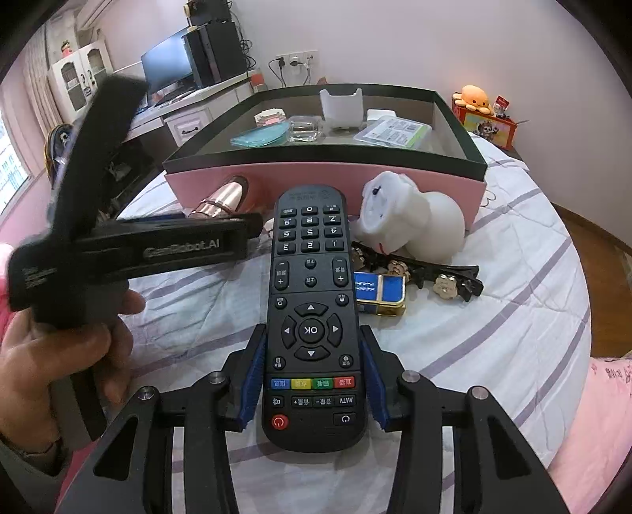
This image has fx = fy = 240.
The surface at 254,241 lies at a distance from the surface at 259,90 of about 53.9 in.
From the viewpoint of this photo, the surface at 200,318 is 5.8 in away.
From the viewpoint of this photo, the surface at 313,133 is 10.3 in away.
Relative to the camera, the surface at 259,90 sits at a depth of 42.7 in.
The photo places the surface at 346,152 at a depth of 5.8 in.
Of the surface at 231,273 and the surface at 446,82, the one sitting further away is the surface at 446,82.
